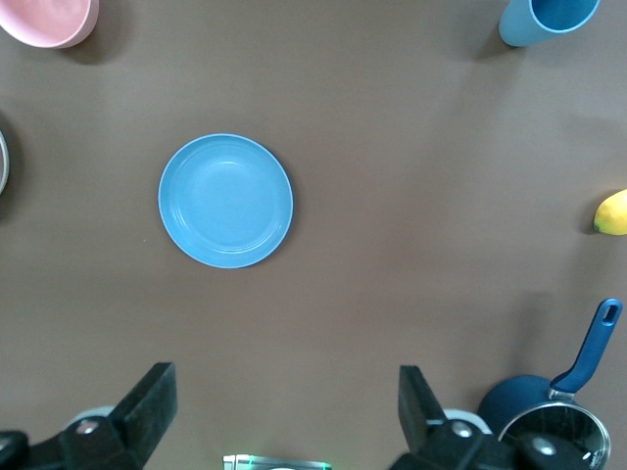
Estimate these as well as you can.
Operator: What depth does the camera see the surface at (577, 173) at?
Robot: 56.2 centimeters
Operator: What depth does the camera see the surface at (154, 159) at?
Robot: 57.1 centimeters
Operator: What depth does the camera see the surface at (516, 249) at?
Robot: 58.9 centimeters
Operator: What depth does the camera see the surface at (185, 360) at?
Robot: 64.2 centimeters
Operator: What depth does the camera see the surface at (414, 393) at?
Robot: 12.5 centimeters
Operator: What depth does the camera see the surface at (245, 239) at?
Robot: 58.8 centimeters
